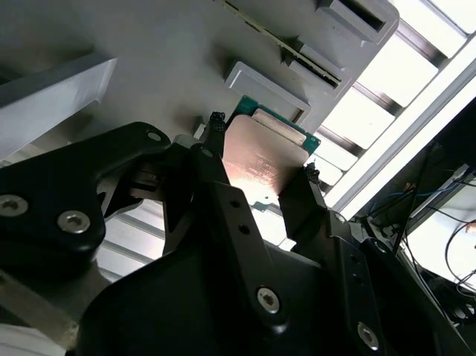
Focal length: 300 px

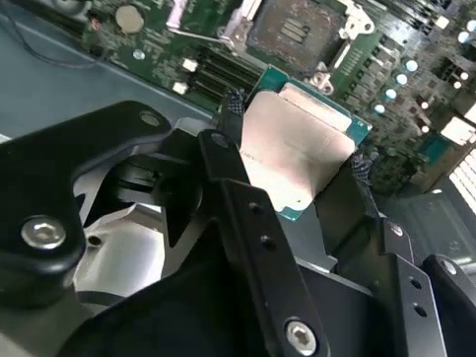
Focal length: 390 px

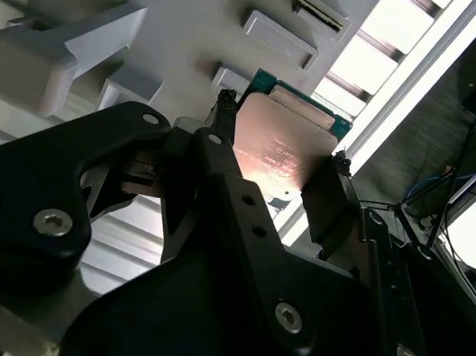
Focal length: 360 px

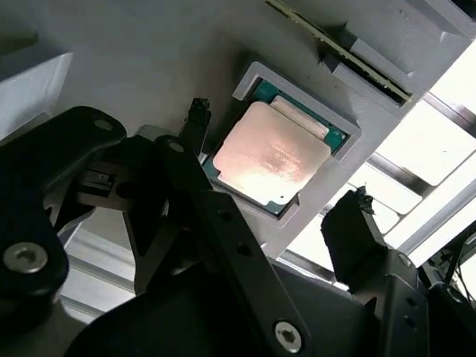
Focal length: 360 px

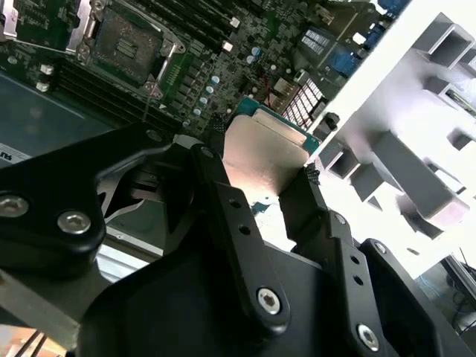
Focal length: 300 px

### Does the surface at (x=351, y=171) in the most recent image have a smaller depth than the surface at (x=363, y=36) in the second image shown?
No.

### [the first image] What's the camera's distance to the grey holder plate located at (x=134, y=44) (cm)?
18.6 centimeters.

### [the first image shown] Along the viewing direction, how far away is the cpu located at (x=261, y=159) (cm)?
14.5 centimeters.

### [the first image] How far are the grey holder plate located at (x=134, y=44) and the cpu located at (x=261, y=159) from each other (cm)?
11.5 centimeters.

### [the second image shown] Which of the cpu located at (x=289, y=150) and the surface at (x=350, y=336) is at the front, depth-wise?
The surface at (x=350, y=336).

